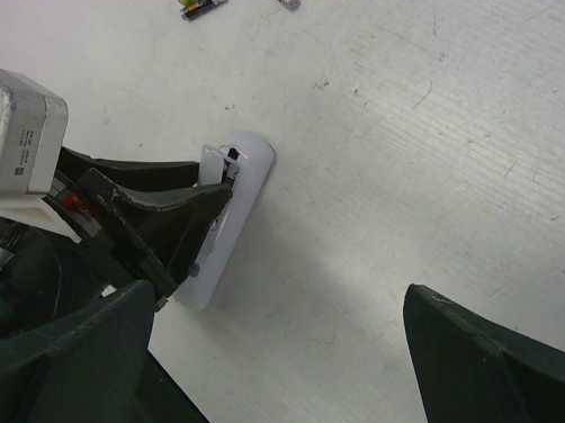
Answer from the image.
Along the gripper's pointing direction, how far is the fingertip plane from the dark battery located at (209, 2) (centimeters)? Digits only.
28.5
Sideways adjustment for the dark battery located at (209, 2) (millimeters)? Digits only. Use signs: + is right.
-57
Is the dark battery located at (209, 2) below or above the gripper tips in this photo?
above
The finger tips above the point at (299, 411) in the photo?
yes
